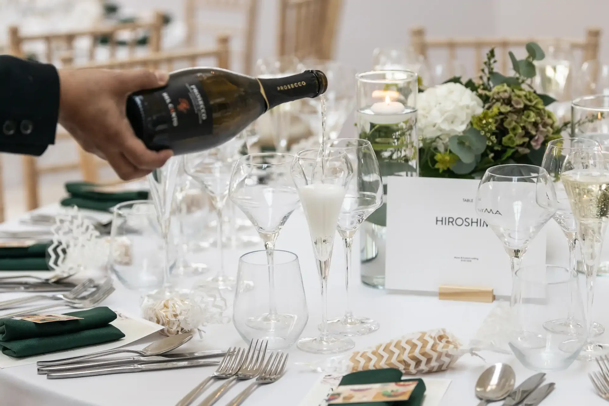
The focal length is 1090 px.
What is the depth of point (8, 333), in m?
1.241
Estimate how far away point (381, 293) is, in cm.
141.6
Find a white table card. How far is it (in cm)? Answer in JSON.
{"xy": [444, 239], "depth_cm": 138.3}
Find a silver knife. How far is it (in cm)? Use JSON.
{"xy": [129, 360], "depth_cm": 122.1}
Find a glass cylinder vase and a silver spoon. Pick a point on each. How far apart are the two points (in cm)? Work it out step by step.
Glass cylinder vase: pixel (389, 150), depth ≈ 141.8 cm
Silver spoon: pixel (145, 351), depth ≈ 123.0 cm
Difference across the image ≈ 37.3 cm
Depth difference = 141.8 − 123.0 = 18.8 cm
Straight-line distance = √(difference across the image² + depth difference²) = √(37.3² + 18.8²) = 41.8 cm
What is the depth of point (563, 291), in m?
1.103
